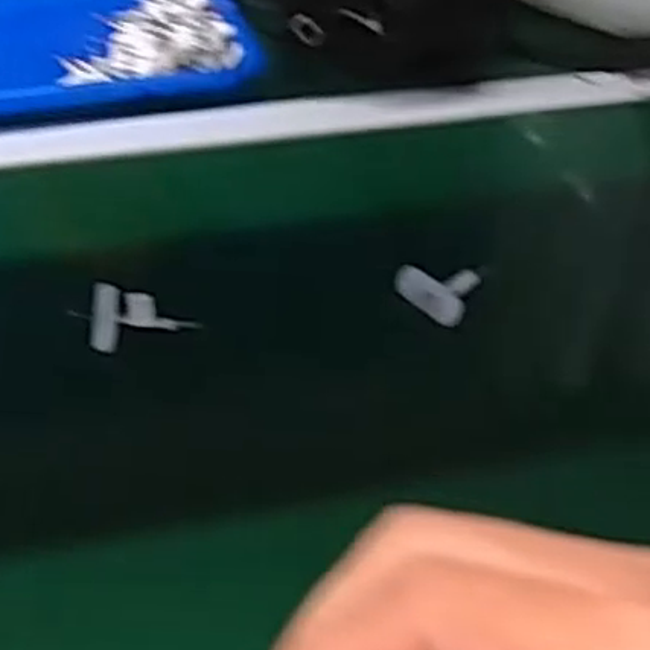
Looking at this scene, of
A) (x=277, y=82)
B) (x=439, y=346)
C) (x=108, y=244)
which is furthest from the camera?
(x=439, y=346)

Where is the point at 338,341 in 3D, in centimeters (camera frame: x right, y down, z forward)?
(0.9, 1.1, 79.4)

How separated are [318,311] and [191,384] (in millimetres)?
113

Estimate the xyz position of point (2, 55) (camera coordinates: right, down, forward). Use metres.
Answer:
(-0.250, -0.207, 0.756)

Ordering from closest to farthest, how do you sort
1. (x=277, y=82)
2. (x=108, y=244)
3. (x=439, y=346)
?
(x=108, y=244)
(x=277, y=82)
(x=439, y=346)

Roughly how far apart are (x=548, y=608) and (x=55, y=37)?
2.277ft

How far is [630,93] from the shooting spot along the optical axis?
79.9cm

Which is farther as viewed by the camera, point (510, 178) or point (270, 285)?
point (510, 178)

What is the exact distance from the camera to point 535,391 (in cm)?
89.4

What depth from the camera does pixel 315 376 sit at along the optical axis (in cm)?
78.5

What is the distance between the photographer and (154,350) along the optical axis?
2.345 ft

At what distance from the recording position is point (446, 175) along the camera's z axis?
800 millimetres

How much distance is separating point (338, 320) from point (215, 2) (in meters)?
0.277

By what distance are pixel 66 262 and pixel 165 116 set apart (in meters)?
0.132

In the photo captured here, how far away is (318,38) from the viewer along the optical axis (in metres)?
0.736

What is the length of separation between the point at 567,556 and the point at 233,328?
54.2 centimetres

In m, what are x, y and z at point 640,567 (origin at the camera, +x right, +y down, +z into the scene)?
(0.057, 0.043, 0.207)

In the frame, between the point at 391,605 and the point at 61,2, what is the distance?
29.00 inches

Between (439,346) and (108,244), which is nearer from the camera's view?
(108,244)

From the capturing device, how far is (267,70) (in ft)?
2.513

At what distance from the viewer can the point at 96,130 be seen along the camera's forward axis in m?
0.717

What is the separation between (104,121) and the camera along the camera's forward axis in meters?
0.724

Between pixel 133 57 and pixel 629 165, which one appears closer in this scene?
pixel 133 57
